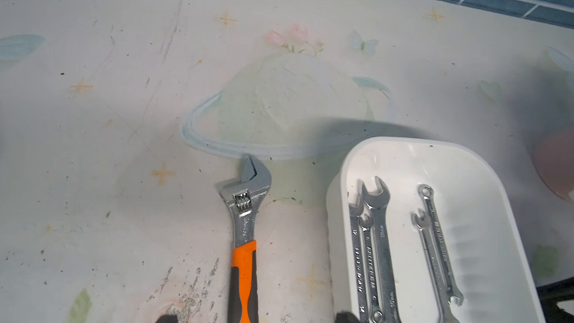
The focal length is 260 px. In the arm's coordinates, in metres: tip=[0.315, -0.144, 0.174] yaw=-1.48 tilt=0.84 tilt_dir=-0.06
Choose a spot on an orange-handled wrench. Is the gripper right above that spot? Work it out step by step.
Orange-handled wrench: at (243, 282)
Where the gripper would land: (228, 289)
Error right in the image ≈ 0.014 m
Error up in the image ≈ 0.006 m
Image right, in the arm's axes = (cos(yaw), sin(yaw)) = (cos(-1.48), sin(-1.48)) = (0.091, -0.996)
Image up, in the arm's axes = (-sin(yaw), cos(yaw)) = (0.996, 0.091)
Move = error right × image right + error up × image up = 0.014 × (0.091, -0.996) + 0.006 × (0.996, 0.091) = (0.007, -0.013) m
Target = tip + move = (0.315, -0.144) + (0.007, -0.013) = (0.322, -0.157) m
Distance to move = √(0.007² + (-0.013)²) = 0.015 m
Lined up (within 0.02 m)? 0.015 < 0.02, so yes
